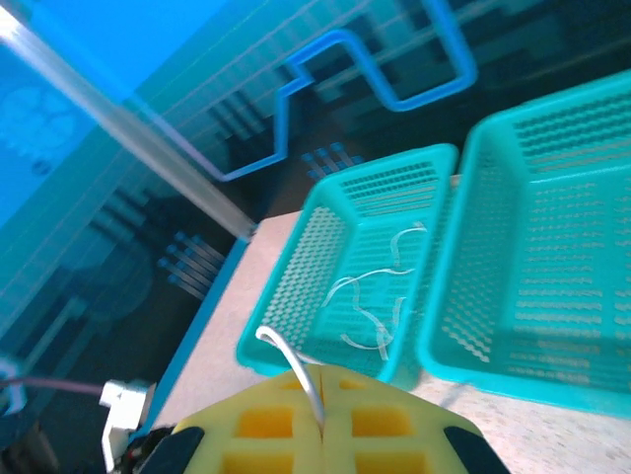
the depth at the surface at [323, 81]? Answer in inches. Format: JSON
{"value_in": 23}
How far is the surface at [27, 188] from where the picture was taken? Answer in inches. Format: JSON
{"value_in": 28}
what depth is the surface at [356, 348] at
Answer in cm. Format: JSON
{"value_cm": 54}
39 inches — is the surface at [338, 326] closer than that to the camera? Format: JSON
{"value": true}
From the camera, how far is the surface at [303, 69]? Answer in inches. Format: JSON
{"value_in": 23}
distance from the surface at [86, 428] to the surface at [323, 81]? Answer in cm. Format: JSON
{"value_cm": 76}
